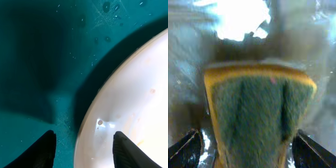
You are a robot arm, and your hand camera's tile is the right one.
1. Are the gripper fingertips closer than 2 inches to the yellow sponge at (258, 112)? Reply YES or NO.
YES
